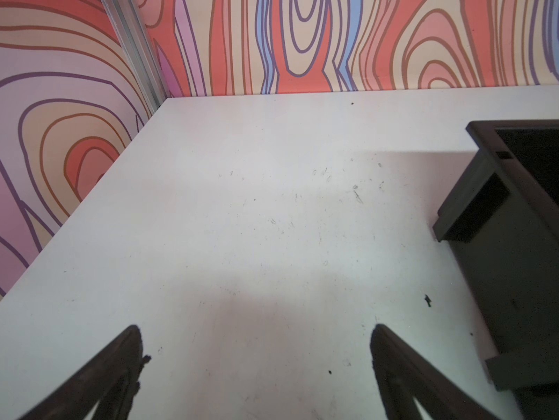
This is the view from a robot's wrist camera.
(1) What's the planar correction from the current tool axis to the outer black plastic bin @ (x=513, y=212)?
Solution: right 14.4 cm, up 2.7 cm
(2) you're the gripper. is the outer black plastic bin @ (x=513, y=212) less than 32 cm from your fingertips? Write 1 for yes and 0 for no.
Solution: 1
